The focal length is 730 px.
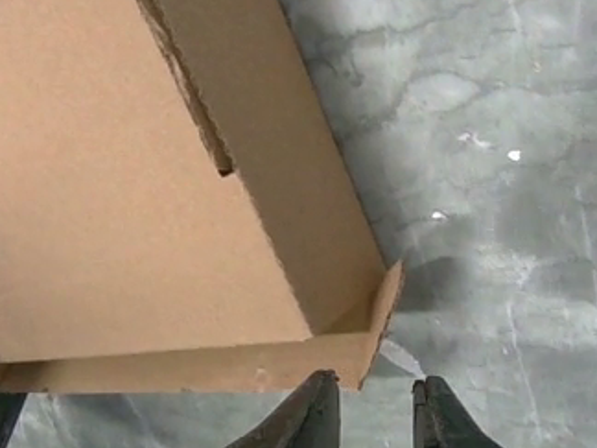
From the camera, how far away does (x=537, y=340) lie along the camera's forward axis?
0.531ft

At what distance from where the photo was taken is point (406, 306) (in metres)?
0.184

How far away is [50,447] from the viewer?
38.0 cm

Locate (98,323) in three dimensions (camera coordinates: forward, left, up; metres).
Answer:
(0.217, 0.057, -0.029)

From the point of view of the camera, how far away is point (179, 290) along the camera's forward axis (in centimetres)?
18.4

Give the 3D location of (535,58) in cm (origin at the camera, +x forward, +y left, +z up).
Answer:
(13.7, -4.5, 3.2)

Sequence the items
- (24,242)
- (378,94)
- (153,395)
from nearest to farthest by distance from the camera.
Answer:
(378,94) < (24,242) < (153,395)

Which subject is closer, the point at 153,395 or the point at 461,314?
the point at 461,314

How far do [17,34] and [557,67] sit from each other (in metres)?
0.121

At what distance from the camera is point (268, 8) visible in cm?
16.7

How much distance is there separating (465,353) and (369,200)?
45 millimetres

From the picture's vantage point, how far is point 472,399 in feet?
0.597

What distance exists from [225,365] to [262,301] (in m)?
0.044

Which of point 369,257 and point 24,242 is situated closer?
point 369,257

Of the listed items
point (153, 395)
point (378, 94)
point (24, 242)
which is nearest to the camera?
point (378, 94)

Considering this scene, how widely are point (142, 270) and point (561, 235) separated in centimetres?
10.4

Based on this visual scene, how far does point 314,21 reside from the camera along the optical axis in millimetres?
167

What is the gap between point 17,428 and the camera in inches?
15.55

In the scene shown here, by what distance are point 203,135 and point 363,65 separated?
0.125 ft

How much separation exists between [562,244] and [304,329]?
5.9 cm

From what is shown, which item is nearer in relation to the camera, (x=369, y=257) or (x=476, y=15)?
(x=476, y=15)

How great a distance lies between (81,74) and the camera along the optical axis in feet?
0.562

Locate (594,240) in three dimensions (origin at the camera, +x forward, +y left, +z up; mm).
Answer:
(143, -61, -3)
